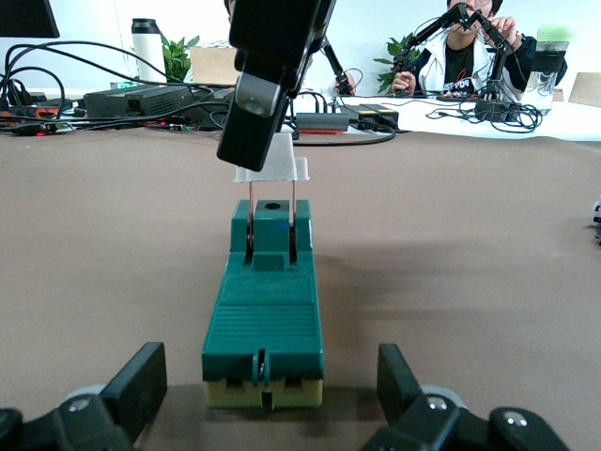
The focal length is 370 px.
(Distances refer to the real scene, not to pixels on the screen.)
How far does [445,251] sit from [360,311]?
9.9 centimetres

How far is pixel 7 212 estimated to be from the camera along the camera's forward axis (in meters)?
0.31

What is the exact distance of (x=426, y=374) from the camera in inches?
6.22

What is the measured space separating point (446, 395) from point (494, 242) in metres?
0.17

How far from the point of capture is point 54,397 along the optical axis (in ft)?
0.47

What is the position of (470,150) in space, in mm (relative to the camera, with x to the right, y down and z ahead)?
(248, -117, 535)

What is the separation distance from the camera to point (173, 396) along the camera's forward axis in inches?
5.77

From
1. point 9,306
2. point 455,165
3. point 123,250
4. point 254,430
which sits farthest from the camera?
point 455,165

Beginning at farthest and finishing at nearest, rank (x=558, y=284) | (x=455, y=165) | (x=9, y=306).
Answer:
1. (x=455, y=165)
2. (x=558, y=284)
3. (x=9, y=306)

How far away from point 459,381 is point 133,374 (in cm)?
13.0

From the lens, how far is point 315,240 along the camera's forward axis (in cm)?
27.2

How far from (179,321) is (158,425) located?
0.06 m

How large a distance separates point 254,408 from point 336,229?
168 mm

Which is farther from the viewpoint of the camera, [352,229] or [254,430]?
[352,229]

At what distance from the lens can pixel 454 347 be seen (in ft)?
0.57

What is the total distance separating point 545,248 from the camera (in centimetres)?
26.4

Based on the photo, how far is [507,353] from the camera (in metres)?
0.17

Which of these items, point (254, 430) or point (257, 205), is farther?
point (257, 205)

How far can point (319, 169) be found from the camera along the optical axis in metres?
0.43

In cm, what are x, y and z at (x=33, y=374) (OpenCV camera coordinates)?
(-11.6, 6.2, 15.5)

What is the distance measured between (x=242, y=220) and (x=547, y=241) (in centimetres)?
23.3

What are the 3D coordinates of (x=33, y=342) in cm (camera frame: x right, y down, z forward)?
(-12.9, 5.4, 17.2)

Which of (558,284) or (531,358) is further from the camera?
(558,284)
